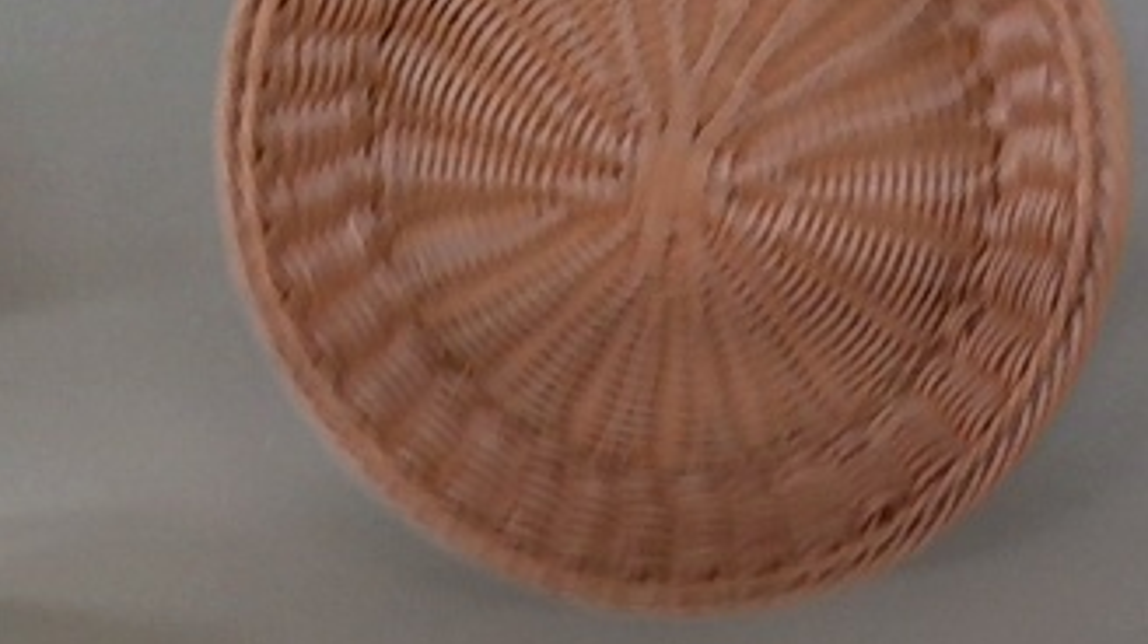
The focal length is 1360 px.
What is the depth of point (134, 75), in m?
0.49
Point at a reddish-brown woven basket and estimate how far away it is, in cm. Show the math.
Location: (677, 162)
Endpoints: (245, 288), (1102, 3)
Size in pixels = sqrt((1102 - 245)**2 + (288 - 3)**2) = 903 px
True size ~ 29.1 cm
Distance from the camera = focal length * true size / size in pixels = 1360 * 29.1 / 903 = 43.8 cm
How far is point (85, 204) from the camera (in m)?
0.51
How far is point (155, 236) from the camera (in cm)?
50.8
